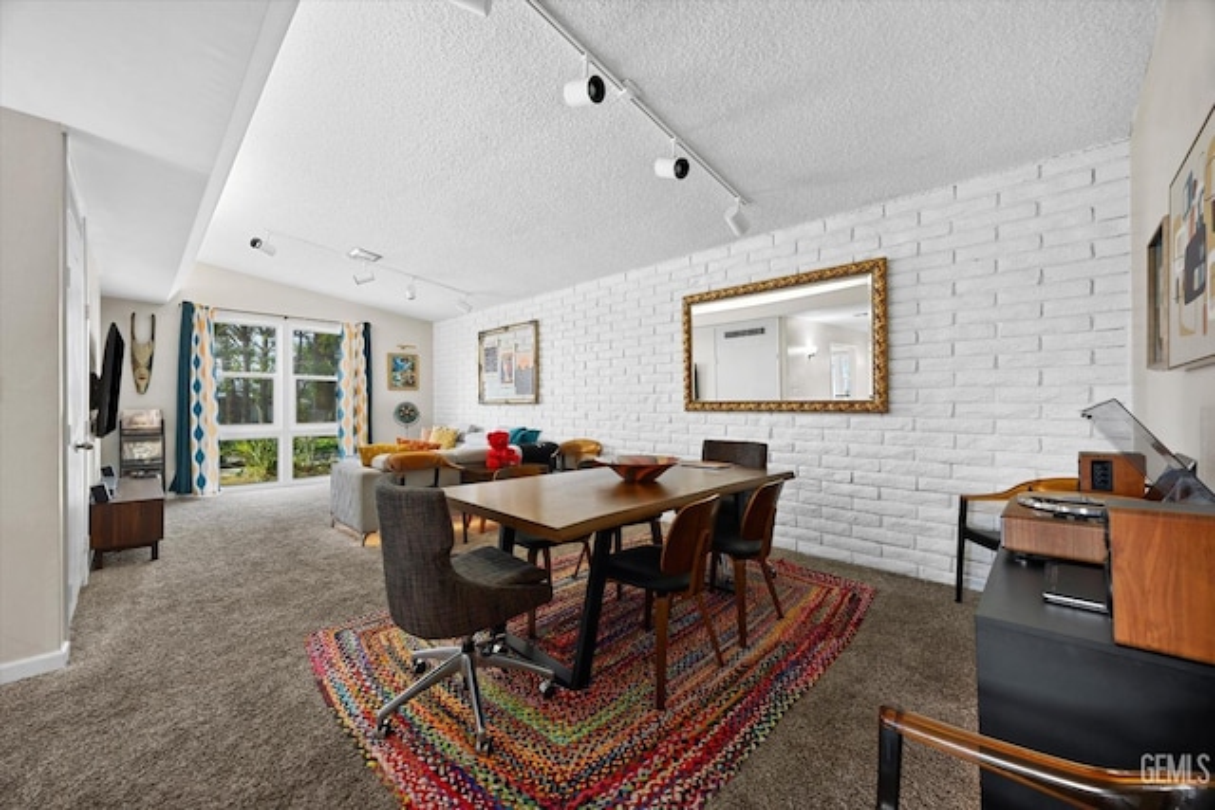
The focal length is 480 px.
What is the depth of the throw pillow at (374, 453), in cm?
447.3
